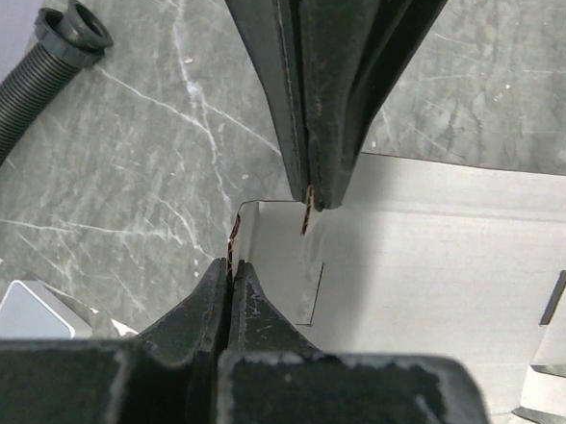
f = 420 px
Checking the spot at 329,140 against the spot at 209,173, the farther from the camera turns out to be the spot at 209,173.
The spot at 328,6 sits 8.2 cm from the camera.
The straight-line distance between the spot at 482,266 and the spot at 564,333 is 7.4 cm.
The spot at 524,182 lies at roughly 20.5 cm from the camera.
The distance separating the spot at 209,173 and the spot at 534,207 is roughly 24.8 cm.
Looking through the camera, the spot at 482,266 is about 21.7 cm away.
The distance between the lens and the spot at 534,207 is 21.3 cm.
